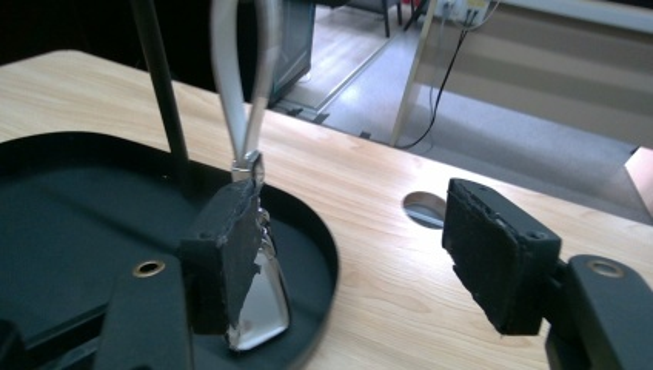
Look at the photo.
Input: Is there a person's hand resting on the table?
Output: No, there is no hand on the table.
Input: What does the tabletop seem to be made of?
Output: The tabletop seems to be made of light wood or a wood-look laminate.
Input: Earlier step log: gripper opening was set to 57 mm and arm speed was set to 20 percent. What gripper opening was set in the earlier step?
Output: The gripper opening was set to 57 mm.
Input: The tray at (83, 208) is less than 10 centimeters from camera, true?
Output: Nope
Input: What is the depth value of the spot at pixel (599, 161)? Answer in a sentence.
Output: It's 175.7 centimeters away.
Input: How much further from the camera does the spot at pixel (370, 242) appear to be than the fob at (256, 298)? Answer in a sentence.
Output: That's about 8.7 centimeters.
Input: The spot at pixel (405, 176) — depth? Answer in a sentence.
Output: The depth is 34.5 centimeters.
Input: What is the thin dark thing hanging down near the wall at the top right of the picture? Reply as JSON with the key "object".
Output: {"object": "cable"}
